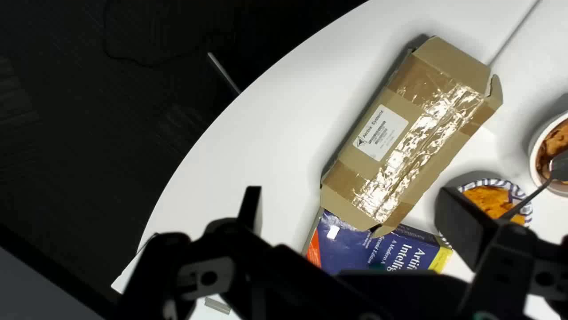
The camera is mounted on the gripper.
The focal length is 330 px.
Measure longest side of the cardboard box at (440,97). I'd put the cardboard box at (440,97) at 12.3 inches.
Wider than 2 inches? I mean the cardboard box at (440,97). Yes or no? Yes
From this vantage point, how far off is the cardboard box at (440,97)? The camera is 18.2 inches from the cardboard box at (440,97).
